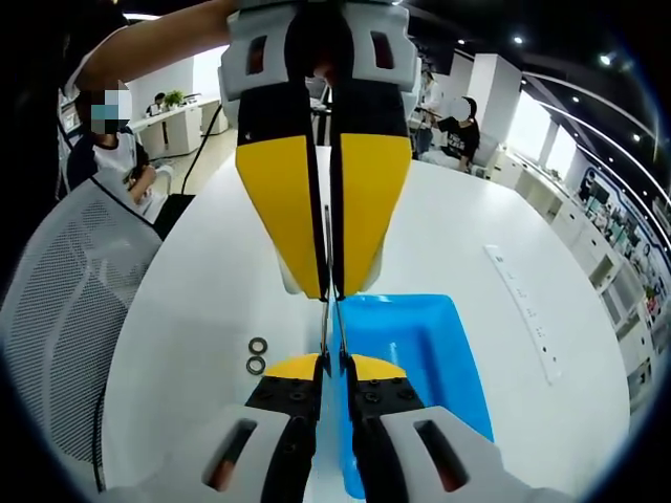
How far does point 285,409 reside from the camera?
60mm

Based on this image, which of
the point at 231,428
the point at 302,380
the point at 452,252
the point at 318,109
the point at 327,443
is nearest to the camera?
the point at 231,428

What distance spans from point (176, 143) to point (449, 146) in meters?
3.462

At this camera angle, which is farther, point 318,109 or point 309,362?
point 318,109

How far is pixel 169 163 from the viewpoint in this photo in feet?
7.173

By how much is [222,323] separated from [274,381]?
6.33 inches

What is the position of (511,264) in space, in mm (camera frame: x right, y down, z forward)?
(350, 16, 346)

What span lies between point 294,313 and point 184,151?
3.423 metres

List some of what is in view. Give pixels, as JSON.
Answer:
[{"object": "tweezers", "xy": [325, 331]}]

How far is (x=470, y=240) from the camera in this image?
0.378m

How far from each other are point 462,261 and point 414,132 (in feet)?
7.184

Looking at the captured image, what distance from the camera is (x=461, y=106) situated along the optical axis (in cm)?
138.4

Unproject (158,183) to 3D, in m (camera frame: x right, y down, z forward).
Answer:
(-1.859, -0.759, 1.669)

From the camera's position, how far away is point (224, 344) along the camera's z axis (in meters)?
0.189

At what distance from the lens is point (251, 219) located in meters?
0.333

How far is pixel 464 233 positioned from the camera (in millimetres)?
395

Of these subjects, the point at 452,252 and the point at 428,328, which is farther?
the point at 452,252

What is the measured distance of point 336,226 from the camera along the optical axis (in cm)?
6.4
